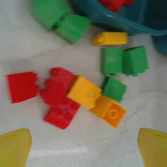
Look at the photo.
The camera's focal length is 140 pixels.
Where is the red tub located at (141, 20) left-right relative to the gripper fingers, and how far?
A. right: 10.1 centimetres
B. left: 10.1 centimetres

A

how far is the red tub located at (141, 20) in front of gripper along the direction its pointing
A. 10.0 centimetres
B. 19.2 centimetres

B

